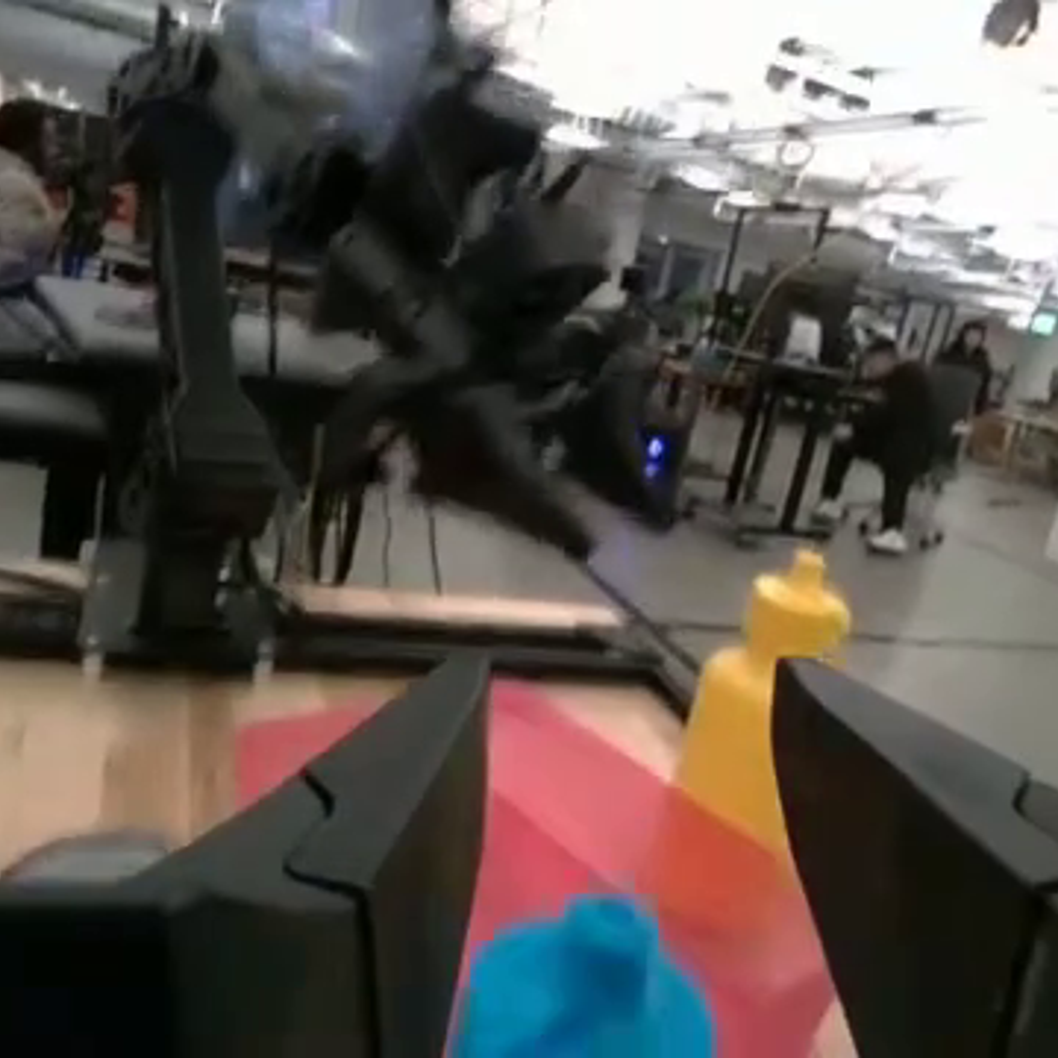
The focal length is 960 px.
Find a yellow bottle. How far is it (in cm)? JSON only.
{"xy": [797, 621], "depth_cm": 45.8}
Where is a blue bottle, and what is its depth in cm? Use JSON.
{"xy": [583, 994], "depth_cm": 16.4}
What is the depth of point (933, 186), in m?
5.678
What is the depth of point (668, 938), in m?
0.480
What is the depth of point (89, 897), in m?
0.036
